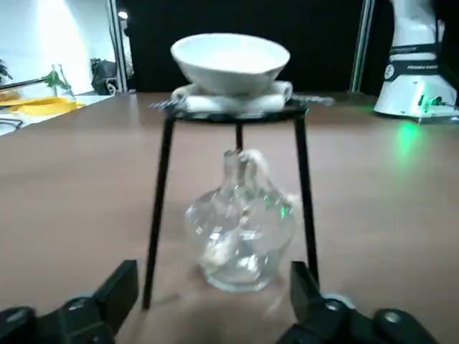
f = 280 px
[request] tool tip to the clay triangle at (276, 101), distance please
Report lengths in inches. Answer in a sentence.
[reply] The clay triangle at (276, 101) sits 3.7 in from the gripper's fingertips.
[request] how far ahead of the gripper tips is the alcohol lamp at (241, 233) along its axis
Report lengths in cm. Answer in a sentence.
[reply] Measured along the approach axis, the fingertips are short of the alcohol lamp at (241, 233) by 2.0 cm.
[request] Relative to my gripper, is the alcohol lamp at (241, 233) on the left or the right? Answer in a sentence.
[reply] For alignment with the alcohol lamp at (241, 233), the direction of travel is right.
